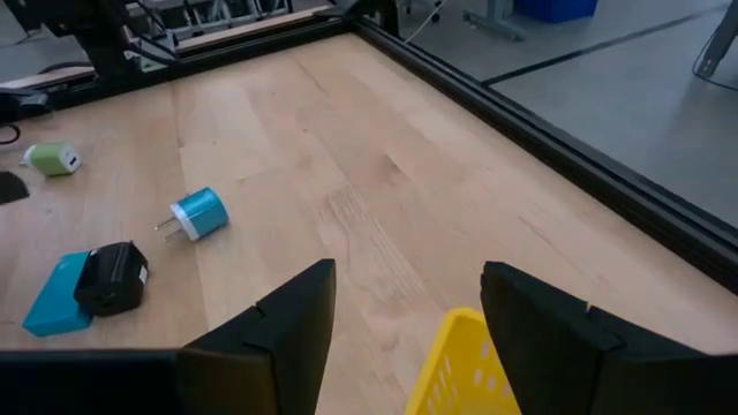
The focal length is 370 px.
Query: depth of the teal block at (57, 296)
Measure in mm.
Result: 256 mm
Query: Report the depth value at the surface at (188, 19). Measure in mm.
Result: 1862 mm
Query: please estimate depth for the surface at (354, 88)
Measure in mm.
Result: 477 mm
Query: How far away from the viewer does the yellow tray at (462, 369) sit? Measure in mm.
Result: 179 mm
